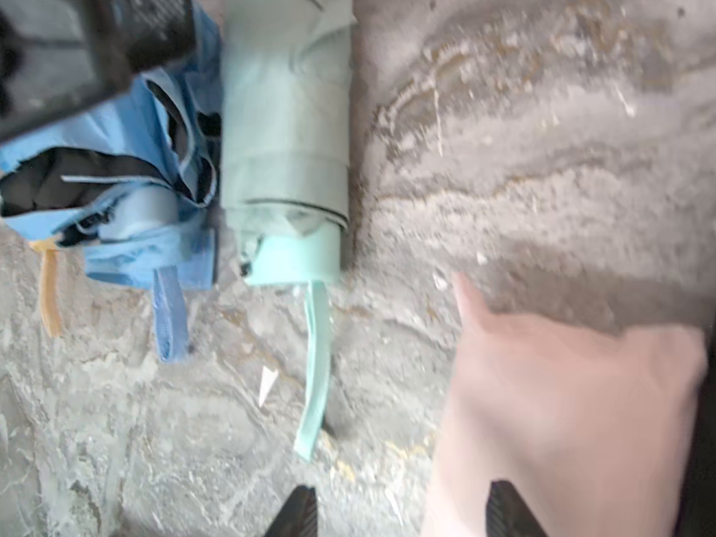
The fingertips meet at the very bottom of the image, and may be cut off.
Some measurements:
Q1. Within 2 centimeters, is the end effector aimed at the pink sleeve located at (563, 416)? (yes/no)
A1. No

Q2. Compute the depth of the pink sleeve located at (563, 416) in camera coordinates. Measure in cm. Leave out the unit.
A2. 11.6

